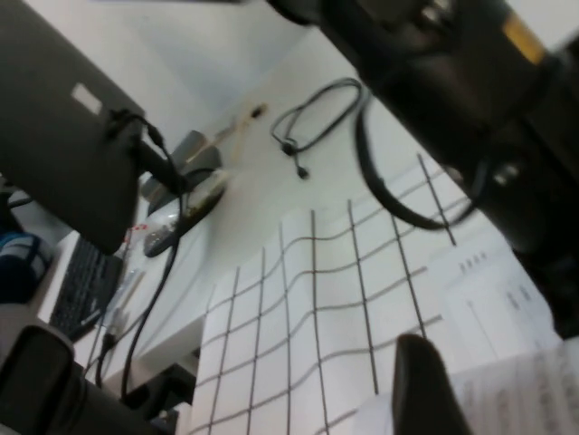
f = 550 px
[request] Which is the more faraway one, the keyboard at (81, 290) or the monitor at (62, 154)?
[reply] keyboard
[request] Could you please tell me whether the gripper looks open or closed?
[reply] It appears to be open.
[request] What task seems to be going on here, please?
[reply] Possibly handling a checked cloth.
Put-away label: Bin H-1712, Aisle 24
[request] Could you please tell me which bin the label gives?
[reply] The label gives bin H-1712.
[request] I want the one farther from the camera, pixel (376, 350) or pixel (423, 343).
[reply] pixel (376, 350)
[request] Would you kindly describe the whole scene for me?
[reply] This is a tilted, slightly blurry view of a white tabletop with a white cloth patterned in a dark grid. Black mechanical parts, which look like robot arms, reach in from the edges, and a dark cable lies looped on the table. On the left there is a dark screen-like panel with a keyboard near it.
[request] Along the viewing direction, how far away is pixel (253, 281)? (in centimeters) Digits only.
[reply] 55.9
